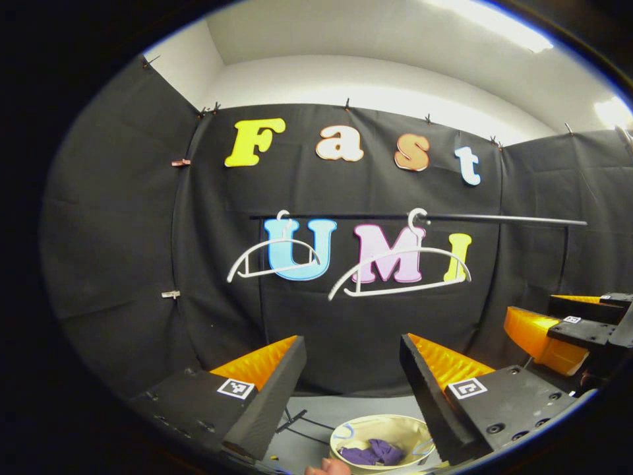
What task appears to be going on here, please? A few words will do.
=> Probably hanging up laundry
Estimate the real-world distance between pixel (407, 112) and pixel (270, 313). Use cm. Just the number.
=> 156.1
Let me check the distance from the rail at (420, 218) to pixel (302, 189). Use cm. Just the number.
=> 65.5
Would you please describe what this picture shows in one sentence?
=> A fisheye view shows a black and orange gripper facing two white hangers on a rail, with colourful letters spelling "Fast UMI" on a black curtain behind and a pale basket holding purple fabric below.
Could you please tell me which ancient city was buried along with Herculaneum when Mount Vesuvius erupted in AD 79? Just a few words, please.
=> The city of Pompeii
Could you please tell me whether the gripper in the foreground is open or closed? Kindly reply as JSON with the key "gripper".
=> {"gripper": "open"}
